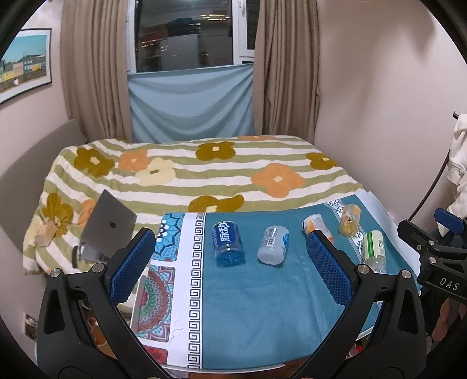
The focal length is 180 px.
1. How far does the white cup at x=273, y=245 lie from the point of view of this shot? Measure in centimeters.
Around 34.2 cm.
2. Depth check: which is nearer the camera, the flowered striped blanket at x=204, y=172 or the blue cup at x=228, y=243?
The blue cup is closer to the camera.
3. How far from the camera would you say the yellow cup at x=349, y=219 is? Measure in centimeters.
Looks like 38.5 cm.
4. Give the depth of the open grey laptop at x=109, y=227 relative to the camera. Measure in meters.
Close to 0.556 m.
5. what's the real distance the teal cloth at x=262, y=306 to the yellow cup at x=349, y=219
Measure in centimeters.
Close to 30.1 cm.
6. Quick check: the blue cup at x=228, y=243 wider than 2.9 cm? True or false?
True.
